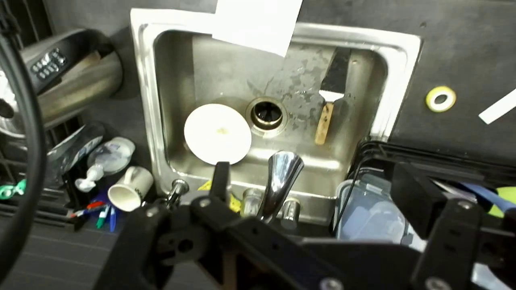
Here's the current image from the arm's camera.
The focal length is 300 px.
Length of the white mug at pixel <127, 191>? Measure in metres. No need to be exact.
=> 0.11
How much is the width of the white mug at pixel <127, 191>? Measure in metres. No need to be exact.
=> 0.07
